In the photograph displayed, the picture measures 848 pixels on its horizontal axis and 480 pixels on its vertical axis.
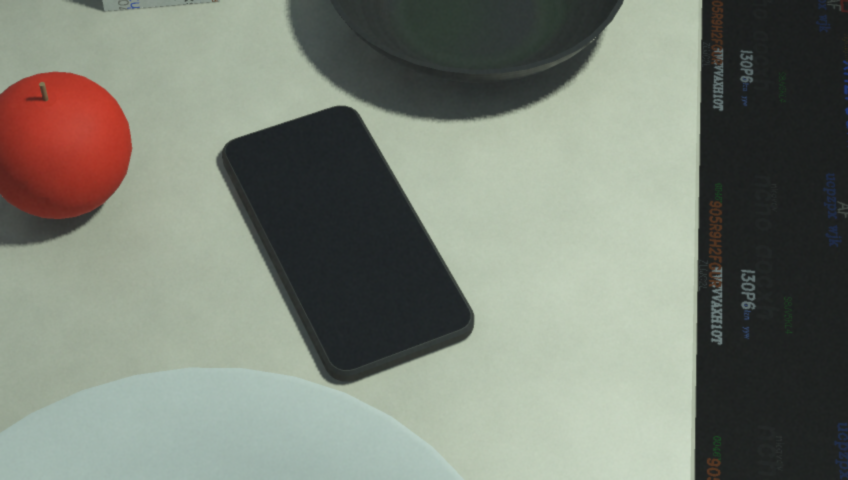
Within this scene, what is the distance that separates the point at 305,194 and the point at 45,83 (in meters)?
0.132

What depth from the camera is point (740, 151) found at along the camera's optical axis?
173.7 centimetres

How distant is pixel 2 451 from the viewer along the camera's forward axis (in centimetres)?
66.9

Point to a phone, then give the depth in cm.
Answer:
(347,243), 75.7 cm

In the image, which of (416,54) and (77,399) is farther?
(416,54)

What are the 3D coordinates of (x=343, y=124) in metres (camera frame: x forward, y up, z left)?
(0.802, 0.057, 0.040)

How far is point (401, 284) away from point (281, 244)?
0.199ft

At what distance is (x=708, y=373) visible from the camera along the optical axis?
61.60 inches

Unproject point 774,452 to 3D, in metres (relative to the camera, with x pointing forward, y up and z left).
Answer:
(1.514, -0.199, -0.329)

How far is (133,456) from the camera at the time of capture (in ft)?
2.237

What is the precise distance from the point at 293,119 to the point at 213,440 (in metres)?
0.189

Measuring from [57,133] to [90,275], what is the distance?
71 millimetres

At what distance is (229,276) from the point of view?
75.4 cm

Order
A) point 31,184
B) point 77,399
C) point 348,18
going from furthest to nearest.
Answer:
1. point 348,18
2. point 31,184
3. point 77,399

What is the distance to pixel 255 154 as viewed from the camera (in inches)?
31.05

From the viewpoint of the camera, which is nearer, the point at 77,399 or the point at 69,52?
the point at 77,399

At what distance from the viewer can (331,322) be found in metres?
0.730

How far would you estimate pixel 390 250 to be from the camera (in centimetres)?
75.5
